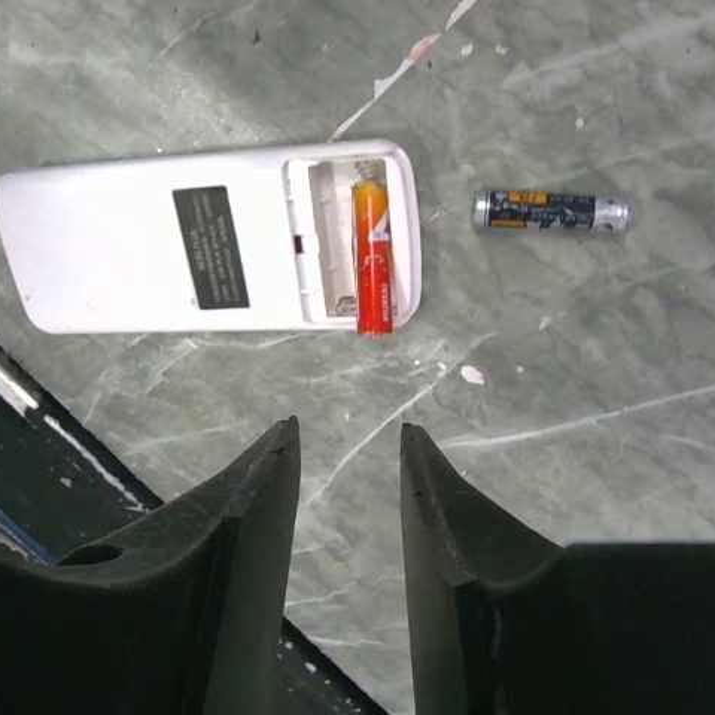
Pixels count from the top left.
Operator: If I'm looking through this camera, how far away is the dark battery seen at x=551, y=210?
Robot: Roughly 17.7 centimetres from the viewpoint.
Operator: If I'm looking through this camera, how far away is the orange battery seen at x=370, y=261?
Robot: Roughly 18.0 centimetres from the viewpoint.
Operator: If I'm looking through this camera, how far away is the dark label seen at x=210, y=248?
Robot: Roughly 19.1 centimetres from the viewpoint.
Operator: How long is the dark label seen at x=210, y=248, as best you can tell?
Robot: My estimate is 3.6 centimetres.
